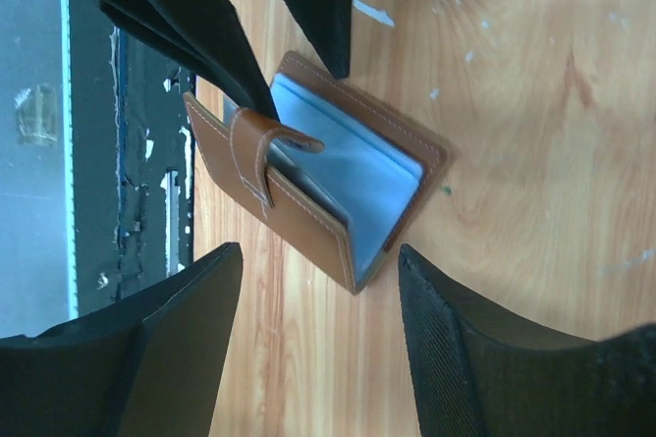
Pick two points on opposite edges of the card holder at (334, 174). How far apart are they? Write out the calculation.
Actual size ≈ 7.8 cm
Edge pixels: (257, 216), (348, 86)
Apparent size = √((348 - 257)² + (216 - 86)²) = 159 px
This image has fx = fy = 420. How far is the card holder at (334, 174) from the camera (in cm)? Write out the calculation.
Depth = focal length × actual size / apparent size = 420 × 7.8 / 159 = 20.6 cm
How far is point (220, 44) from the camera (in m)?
0.13
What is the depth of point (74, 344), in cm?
6.2
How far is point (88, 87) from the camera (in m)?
0.30
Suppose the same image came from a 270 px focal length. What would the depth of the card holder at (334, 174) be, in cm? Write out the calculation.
Depth = focal length × actual size / apparent size = 270 × 7.8 / 159 = 13.2 cm
